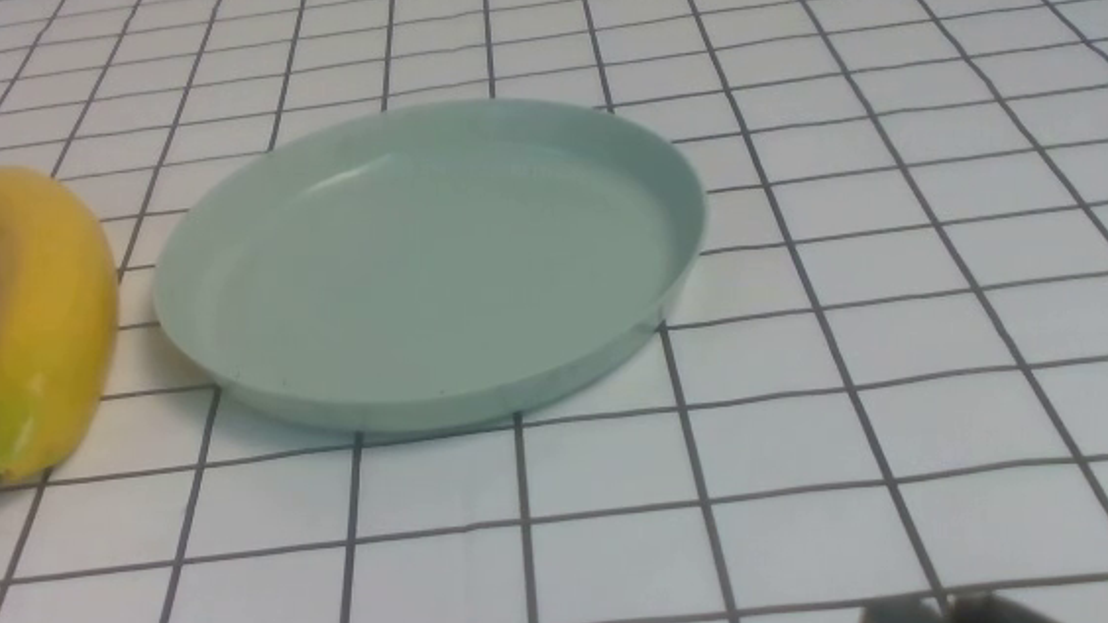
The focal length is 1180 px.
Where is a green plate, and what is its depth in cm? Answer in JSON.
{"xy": [421, 268], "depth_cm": 39.2}
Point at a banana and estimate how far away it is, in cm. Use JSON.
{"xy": [6, 219], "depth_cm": 39.1}
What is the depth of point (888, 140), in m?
0.42
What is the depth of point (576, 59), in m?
0.49
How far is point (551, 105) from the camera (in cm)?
43.0
